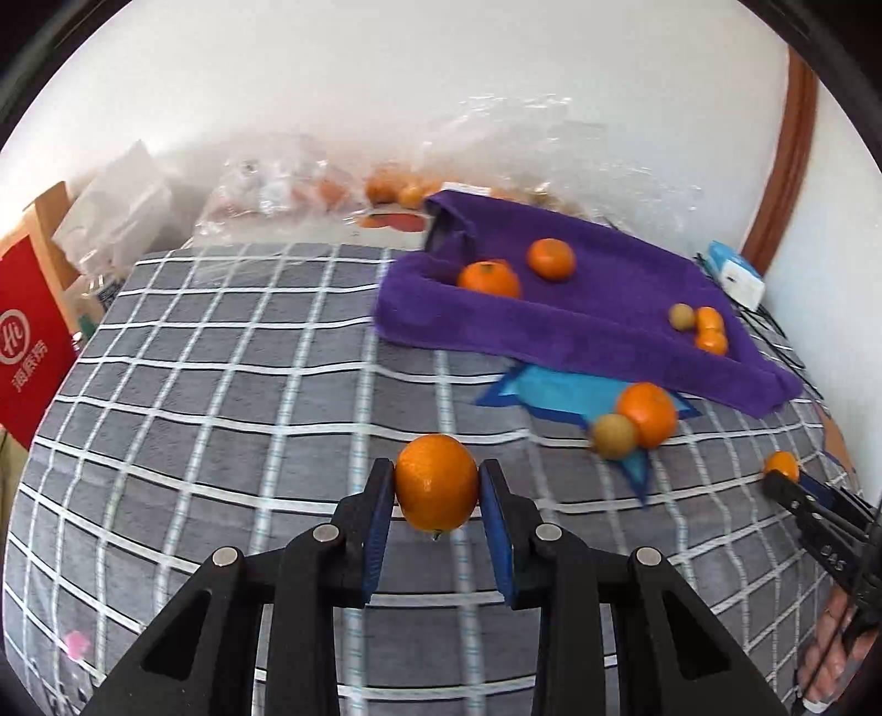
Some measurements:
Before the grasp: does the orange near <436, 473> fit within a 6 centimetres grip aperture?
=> yes
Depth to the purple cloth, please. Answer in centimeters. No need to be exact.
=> Maybe 19 centimetres.
